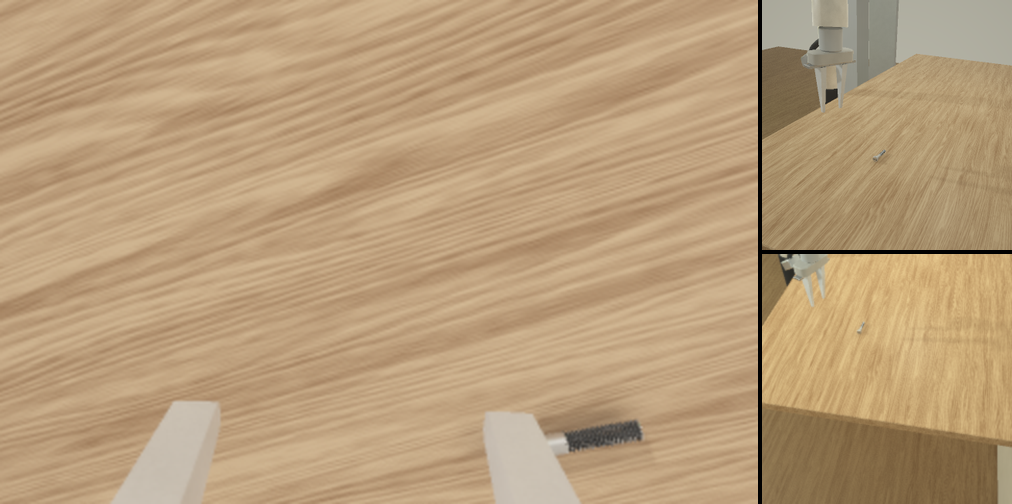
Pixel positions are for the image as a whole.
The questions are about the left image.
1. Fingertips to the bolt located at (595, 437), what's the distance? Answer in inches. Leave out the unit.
6
